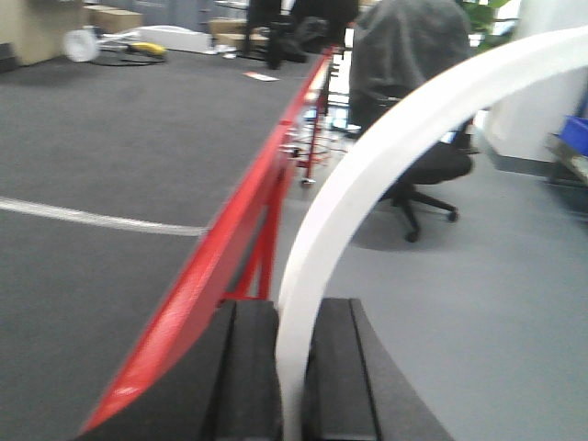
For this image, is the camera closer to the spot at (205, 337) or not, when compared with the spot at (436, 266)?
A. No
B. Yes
B.
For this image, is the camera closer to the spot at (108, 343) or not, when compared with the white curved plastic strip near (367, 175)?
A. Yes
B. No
B.
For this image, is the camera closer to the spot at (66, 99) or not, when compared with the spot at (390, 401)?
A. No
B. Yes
A.
